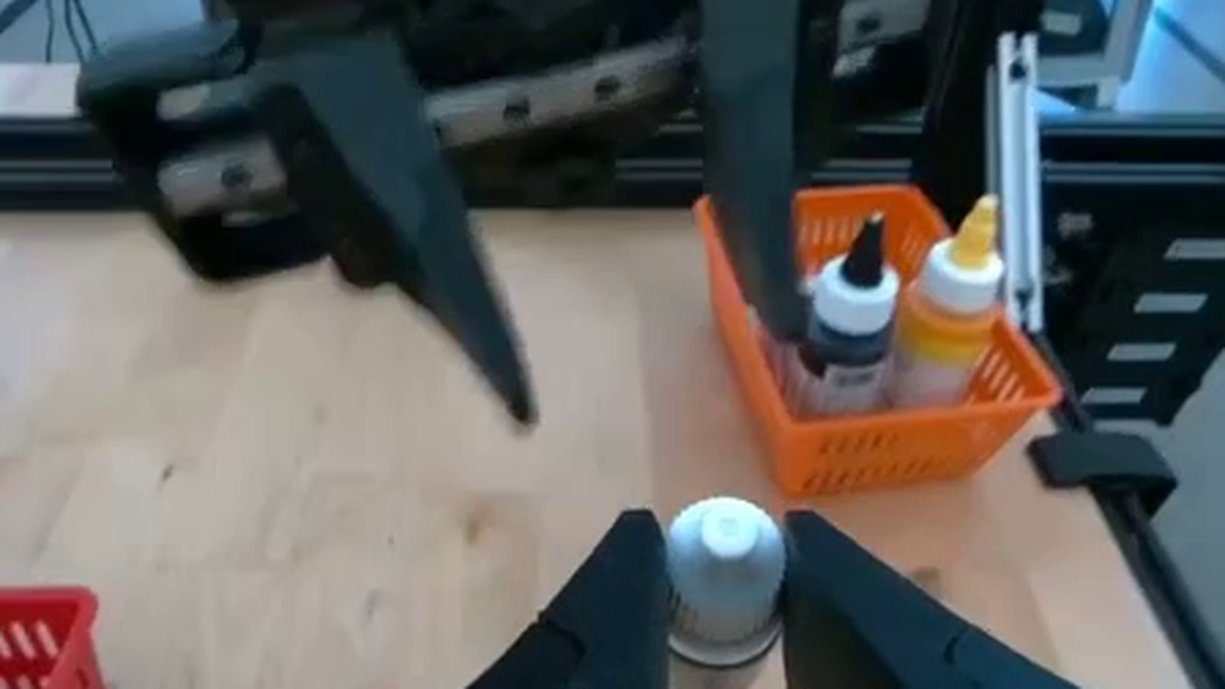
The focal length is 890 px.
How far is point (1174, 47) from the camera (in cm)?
257.3
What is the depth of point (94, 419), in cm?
38.2
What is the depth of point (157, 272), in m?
0.46
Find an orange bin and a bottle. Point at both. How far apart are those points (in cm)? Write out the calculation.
Orange bin: at (925, 444), depth: about 34.8 cm
Bottle: at (840, 354), depth: about 32.8 cm
Difference across the image: about 5.1 cm
Depth difference = 34.8 - 32.8 = 2.0 cm
Straight-line distance = sqrt(difference across the image^2 + depth difference^2) = sqrt(5.1^2 + 2.0^2) = 5.5 cm
